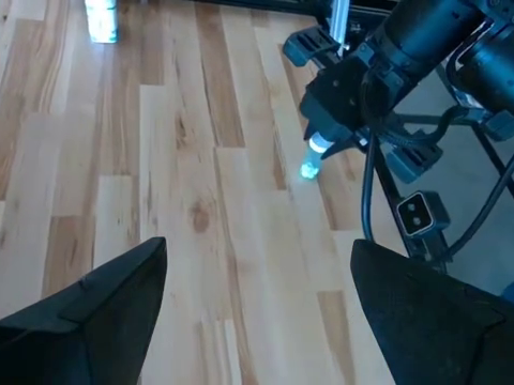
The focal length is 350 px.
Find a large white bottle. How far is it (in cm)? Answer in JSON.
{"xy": [107, 33], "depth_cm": 47.4}
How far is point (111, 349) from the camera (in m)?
0.068
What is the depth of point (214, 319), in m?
0.345
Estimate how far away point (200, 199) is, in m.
0.401
